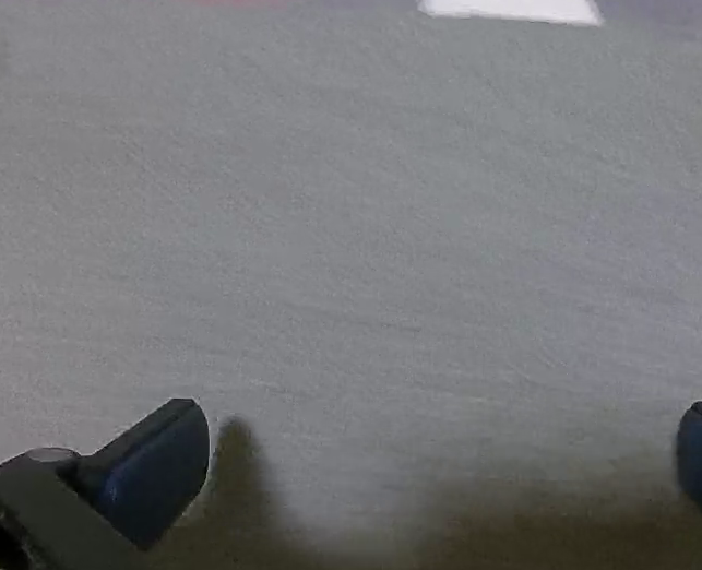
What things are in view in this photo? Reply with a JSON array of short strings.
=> ["grey surface", "left gripper finger", "part of right gripper finger", "white patch at the top edge", "dark shadow"]
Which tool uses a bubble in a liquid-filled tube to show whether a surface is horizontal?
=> A spirit level
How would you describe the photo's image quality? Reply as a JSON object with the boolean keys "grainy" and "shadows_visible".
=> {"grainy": true, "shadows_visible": true}
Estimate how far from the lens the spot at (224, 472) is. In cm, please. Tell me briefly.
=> Roughly 16.6 cm from the viewpoint.
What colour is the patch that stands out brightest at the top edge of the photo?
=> White
